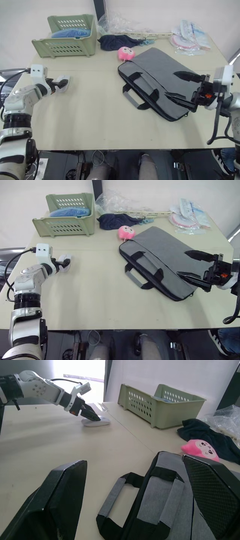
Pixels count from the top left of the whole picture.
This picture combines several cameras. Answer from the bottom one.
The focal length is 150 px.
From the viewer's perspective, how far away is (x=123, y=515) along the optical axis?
0.250 meters

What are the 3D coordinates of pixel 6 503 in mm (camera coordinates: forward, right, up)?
(249, -195, -95)

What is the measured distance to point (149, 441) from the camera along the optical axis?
0.494 metres

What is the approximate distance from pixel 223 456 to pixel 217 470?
1.601 feet

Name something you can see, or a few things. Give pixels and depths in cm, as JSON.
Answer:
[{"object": "handles", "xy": [149, 483], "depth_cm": 27.7}]

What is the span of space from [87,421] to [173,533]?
1.444 feet

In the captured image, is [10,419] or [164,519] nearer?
[164,519]

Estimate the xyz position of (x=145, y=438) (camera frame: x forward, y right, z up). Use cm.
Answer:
(50.8, 8.9, 3.3)

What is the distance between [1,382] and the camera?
1.100 feet

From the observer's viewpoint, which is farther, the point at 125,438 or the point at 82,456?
the point at 125,438

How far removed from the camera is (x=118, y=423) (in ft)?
1.897

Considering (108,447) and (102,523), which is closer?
(102,523)

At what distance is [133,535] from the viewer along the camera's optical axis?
0.653ft

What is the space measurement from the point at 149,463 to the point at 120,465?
0.263ft

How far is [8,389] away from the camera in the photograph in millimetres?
344

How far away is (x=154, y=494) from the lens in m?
0.253

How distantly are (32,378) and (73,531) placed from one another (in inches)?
16.65

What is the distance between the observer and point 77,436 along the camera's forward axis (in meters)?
0.455
